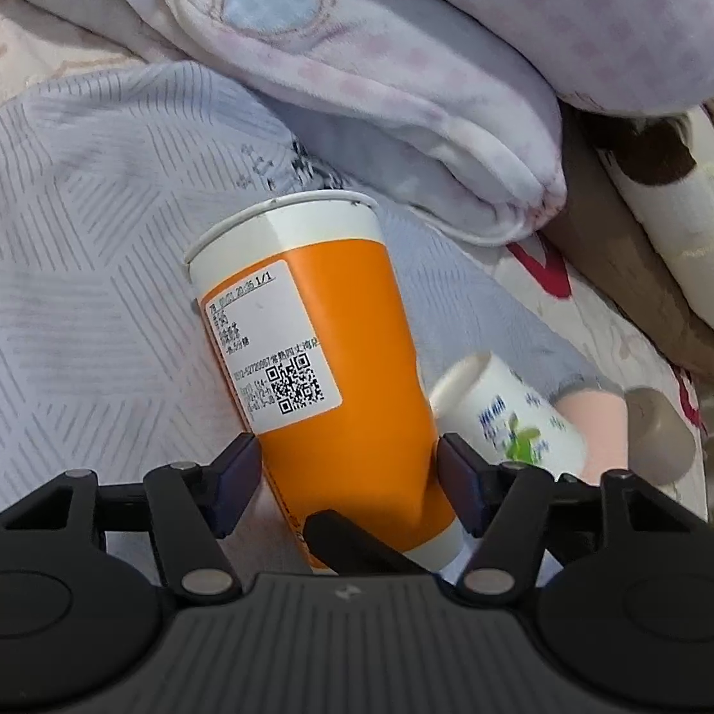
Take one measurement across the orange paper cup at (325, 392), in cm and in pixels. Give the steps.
Physical size ≈ 5.7 cm
Edges: (241, 416), (416, 368)
Size in the image = √((416 − 241)² + (416 − 368)²) = 181 px
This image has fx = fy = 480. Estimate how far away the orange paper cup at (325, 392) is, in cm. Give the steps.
Depth = focal length × physical size ÷ size in the image = 480 × 5.7 ÷ 181 = 15.1 cm
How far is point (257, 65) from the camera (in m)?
0.244
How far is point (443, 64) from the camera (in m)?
0.254
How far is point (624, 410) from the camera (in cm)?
31.5
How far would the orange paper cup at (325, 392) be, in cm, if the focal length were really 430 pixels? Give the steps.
Depth = focal length × physical size ÷ size in the image = 430 × 5.7 ÷ 181 = 13.5 cm
